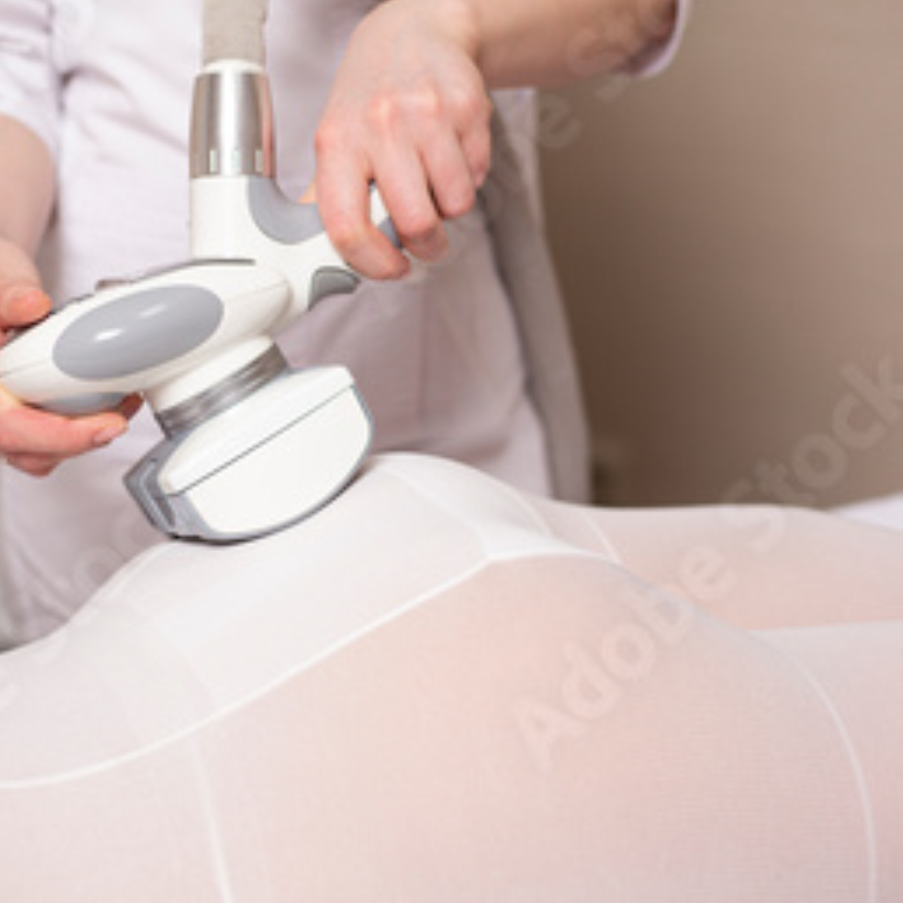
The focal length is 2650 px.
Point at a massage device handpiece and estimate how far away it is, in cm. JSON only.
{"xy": [229, 274], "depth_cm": 121.9}
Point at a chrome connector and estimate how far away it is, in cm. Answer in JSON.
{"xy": [232, 124], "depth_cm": 124.8}
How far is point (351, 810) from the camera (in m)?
1.128
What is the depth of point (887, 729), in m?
1.198
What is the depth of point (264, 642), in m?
1.174
